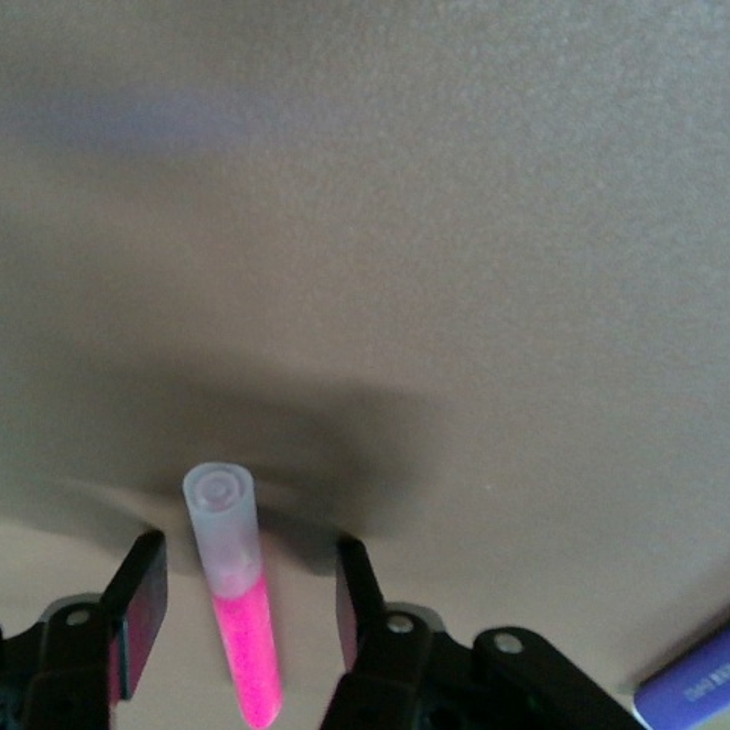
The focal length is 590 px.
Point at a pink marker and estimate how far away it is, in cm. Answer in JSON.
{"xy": [241, 610], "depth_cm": 15.2}
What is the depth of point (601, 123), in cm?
7.9
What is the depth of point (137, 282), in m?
0.101
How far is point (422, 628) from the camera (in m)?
0.114
